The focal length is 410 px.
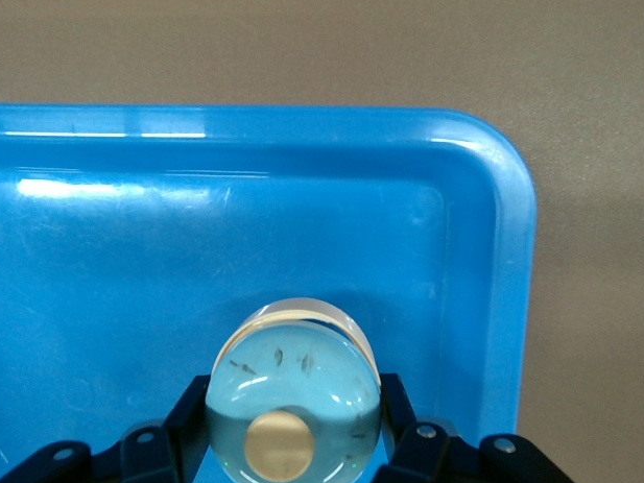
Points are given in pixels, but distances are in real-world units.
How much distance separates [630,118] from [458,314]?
4.16 inches

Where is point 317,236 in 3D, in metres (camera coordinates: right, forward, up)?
(-0.002, 0.176, 0.002)

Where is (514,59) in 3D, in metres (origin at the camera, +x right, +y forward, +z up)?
(0.078, 0.163, 0.074)

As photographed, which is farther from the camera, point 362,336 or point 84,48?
point 84,48

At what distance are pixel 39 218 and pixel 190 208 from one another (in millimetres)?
75

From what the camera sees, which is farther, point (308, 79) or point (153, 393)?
point (153, 393)

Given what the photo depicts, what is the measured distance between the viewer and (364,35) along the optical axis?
16.8 centimetres

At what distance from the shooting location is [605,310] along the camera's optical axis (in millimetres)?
171

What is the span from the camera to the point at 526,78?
16.4 cm

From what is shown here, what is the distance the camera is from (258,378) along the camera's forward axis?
0.387 ft

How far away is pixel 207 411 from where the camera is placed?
128 mm

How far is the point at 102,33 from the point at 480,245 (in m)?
0.184

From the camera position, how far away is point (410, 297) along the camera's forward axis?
0.569 ft

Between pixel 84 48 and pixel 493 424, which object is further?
pixel 84 48

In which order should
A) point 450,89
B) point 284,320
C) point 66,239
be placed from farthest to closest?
point 66,239
point 450,89
point 284,320

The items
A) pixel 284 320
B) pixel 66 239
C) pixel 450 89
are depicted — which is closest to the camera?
pixel 284 320

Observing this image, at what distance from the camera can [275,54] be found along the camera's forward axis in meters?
0.172

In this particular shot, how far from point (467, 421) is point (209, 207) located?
13.9 cm

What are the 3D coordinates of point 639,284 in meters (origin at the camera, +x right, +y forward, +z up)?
(0.134, 0.168, -0.018)

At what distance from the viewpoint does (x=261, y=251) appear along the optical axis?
7.05 inches

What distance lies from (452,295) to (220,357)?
0.095 m

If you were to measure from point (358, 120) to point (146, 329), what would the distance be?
0.136 meters

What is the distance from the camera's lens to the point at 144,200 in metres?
0.182
